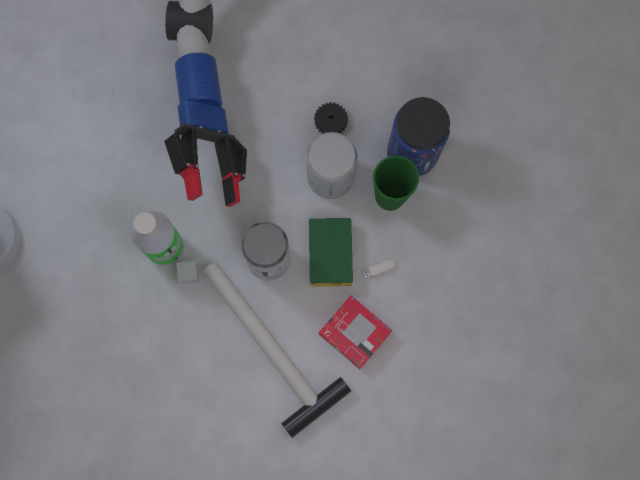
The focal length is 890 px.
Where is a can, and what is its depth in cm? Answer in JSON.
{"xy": [266, 251], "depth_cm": 124.6}
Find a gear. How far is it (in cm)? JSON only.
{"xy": [331, 113], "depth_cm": 140.0}
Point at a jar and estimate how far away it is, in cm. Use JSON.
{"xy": [420, 133], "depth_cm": 125.6}
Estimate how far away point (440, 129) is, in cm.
125.8
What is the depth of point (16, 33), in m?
1.441
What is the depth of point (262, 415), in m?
1.320
